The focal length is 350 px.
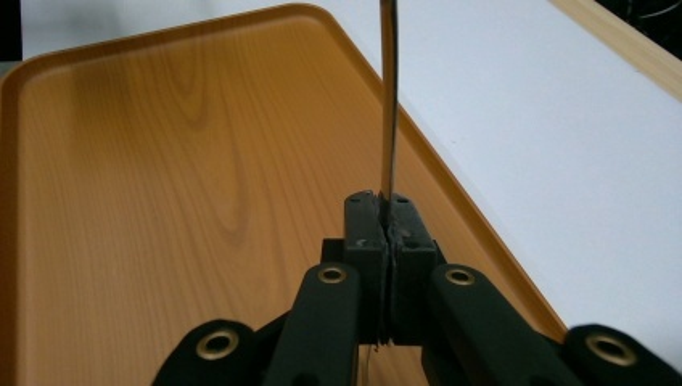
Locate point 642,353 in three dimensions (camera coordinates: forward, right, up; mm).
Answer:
(53, 46, -25)

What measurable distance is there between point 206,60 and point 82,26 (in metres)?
0.128

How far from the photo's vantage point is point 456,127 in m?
0.276

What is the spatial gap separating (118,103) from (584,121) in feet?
1.228

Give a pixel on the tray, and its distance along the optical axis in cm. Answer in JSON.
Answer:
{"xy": [161, 161], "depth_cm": 24.4}

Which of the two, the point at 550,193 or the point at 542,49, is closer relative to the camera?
the point at 550,193

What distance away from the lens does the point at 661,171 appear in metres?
0.261

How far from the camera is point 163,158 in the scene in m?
0.246

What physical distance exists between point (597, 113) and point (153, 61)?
1.239 ft

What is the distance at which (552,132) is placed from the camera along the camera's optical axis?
0.277 metres

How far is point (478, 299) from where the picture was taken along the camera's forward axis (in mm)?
64

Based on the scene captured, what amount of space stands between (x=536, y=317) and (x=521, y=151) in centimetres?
12.7

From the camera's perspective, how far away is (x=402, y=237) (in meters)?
0.082

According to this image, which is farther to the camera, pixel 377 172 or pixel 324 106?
pixel 324 106

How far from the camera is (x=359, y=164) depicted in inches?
9.77

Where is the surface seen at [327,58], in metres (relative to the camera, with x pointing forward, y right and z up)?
(0.306, -0.012, 0.118)

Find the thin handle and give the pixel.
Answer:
[390, 113]

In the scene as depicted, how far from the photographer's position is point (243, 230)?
21.9 cm

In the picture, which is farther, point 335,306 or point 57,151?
point 57,151
